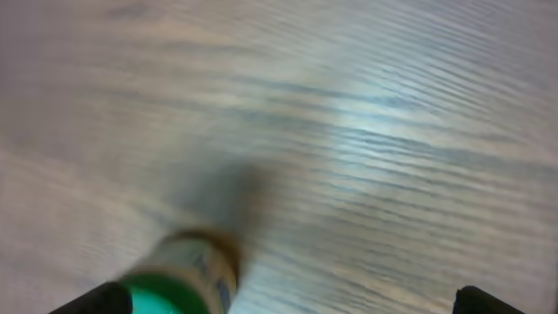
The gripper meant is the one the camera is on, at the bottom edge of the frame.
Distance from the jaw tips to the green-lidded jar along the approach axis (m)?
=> approximately 0.054 m
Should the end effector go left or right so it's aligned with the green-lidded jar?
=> left
